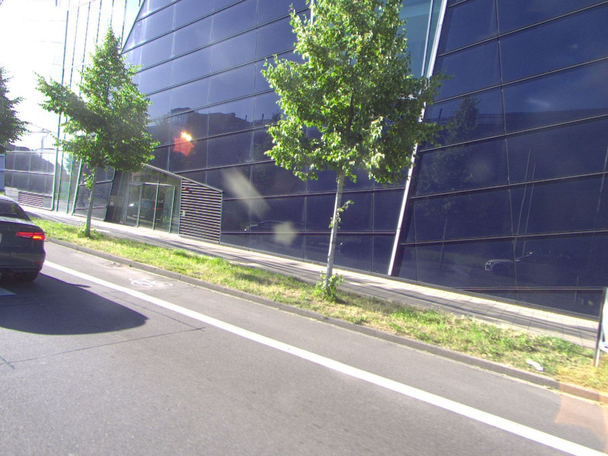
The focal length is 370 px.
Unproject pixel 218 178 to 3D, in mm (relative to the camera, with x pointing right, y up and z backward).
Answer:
(-3628, 2054, -16466)

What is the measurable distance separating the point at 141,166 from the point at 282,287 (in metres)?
8.47

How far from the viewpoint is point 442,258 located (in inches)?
423

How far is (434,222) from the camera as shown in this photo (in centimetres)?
1098

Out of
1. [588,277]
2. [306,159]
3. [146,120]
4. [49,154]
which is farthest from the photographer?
[49,154]

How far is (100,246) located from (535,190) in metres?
12.5

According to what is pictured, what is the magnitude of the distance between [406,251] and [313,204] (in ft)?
12.5

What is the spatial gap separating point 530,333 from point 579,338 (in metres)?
0.97

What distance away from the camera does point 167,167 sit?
18.5 m

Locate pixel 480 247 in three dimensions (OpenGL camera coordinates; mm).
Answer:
(4942, -517, -10192)

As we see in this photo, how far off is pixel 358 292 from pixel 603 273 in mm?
5877

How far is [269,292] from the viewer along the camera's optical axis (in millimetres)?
7921

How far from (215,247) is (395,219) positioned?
285 inches

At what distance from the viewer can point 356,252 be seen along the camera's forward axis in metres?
12.4

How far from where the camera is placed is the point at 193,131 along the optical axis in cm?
1758

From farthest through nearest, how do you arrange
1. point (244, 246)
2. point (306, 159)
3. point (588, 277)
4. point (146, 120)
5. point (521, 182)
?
point (244, 246)
point (146, 120)
point (521, 182)
point (588, 277)
point (306, 159)

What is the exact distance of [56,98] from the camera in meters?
12.2

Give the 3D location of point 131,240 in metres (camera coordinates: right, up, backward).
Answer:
(-6.14, -0.45, -13.87)

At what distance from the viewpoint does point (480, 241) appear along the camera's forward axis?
1021 centimetres

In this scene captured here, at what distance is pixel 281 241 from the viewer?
14337mm

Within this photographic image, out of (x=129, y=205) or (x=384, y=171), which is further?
(x=129, y=205)

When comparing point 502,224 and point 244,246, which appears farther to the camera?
point 244,246
